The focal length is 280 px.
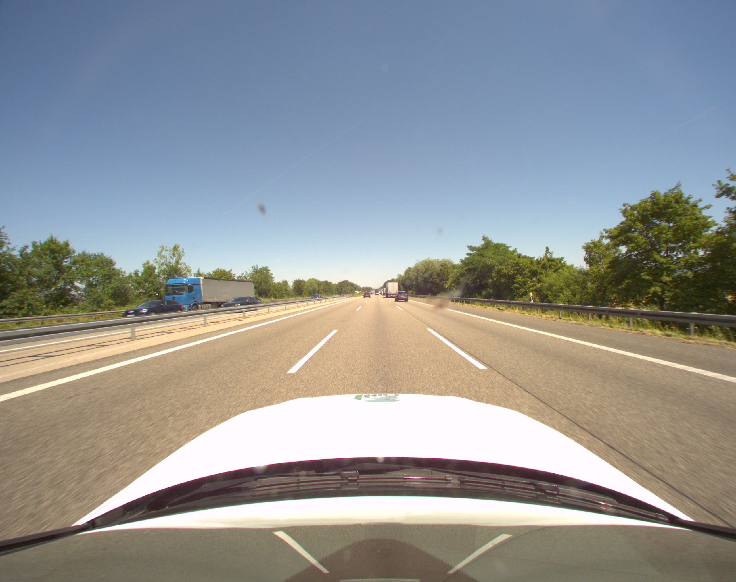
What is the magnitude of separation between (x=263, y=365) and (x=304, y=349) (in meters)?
1.59

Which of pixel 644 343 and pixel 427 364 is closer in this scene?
pixel 427 364

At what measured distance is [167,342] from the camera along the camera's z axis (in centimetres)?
860

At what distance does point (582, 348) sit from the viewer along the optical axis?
7.01 m

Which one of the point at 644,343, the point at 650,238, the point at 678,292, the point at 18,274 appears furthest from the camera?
the point at 18,274

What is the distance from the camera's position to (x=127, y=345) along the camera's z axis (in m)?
8.28

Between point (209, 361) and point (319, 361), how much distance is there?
2.53m

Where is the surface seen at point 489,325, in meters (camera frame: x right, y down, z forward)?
(5.04, 1.55, 11.91)

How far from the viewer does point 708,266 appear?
38.2 ft

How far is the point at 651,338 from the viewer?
27.8ft

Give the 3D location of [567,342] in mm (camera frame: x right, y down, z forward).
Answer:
(5522, 1494, 7830)

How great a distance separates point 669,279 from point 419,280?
2557 inches

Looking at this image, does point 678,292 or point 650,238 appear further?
point 650,238

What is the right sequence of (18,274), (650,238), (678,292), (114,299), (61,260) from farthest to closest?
1. (114,299)
2. (61,260)
3. (18,274)
4. (650,238)
5. (678,292)

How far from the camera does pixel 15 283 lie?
25233 millimetres

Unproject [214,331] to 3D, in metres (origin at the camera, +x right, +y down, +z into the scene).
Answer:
(-6.36, 1.66, 11.05)

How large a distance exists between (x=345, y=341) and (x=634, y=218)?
56.3 feet

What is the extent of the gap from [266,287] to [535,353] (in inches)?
2982

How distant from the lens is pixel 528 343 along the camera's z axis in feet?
25.7

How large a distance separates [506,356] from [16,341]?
11089 mm

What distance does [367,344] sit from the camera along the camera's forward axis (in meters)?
7.96

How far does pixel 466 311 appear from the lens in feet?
65.2

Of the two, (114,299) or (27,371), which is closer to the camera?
(27,371)
